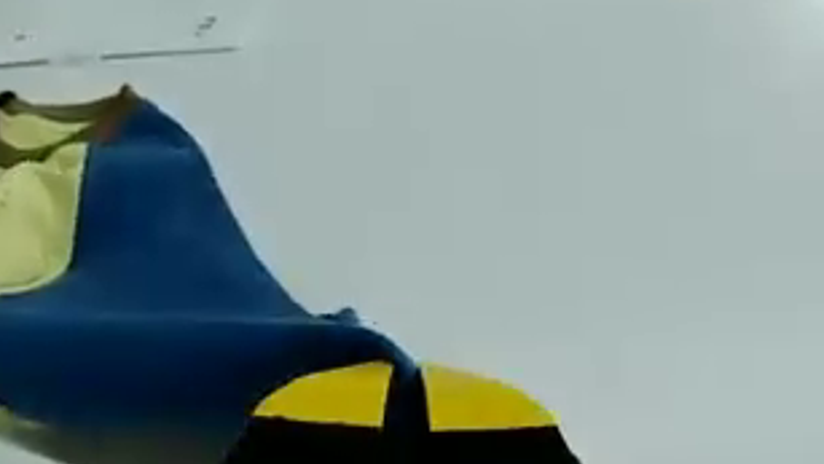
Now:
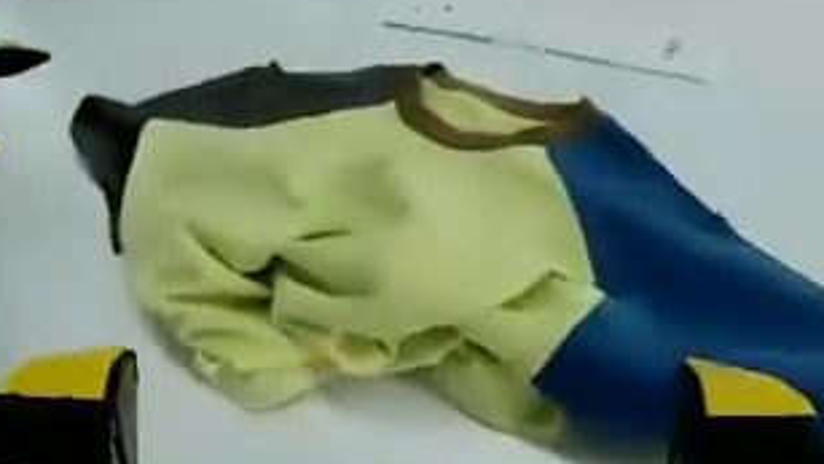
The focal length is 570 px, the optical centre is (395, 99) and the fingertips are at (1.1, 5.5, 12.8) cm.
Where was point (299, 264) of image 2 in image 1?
out of view
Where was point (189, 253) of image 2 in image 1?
out of view
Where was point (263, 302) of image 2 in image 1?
out of view
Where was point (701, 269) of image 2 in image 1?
[160, 244]
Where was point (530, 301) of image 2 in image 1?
out of view
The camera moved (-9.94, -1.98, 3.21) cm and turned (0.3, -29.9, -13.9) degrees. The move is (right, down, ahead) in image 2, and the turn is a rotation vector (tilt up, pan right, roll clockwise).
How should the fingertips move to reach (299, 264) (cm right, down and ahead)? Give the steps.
Match in image 1: out of view, so can't triangulate
Estimated depth ~ 21.6 cm
Right of the camera ~ -3.8 cm
Down from the camera ~ 6.5 cm
Offset = (right, down, depth) - fingertips = (-3.8, 6.5, 21.6) - (1.1, 5.5, 12.8) = (-4.9, 1.0, 8.8) cm
Between the fingers? no
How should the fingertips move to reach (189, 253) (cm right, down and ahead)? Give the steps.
Match in image 1: out of view, so can't triangulate
Estimated depth ~ 22.7 cm
Right of the camera ~ -8.8 cm
Down from the camera ~ 6.6 cm
Offset = (right, down, depth) - fingertips = (-8.8, 6.6, 22.7) - (1.1, 5.5, 12.8) = (-9.9, 1.1, 9.9) cm
Between the fingers? no
